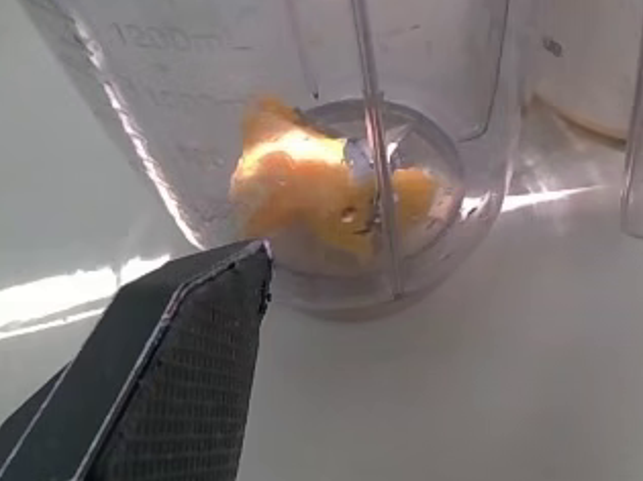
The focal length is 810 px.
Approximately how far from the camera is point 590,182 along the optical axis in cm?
26.8

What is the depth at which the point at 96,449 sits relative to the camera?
0.200 ft

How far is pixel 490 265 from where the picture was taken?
0.822ft

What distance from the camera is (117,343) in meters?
0.07

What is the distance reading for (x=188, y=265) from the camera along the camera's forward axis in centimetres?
8.8

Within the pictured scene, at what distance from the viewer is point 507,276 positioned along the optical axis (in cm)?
24.8
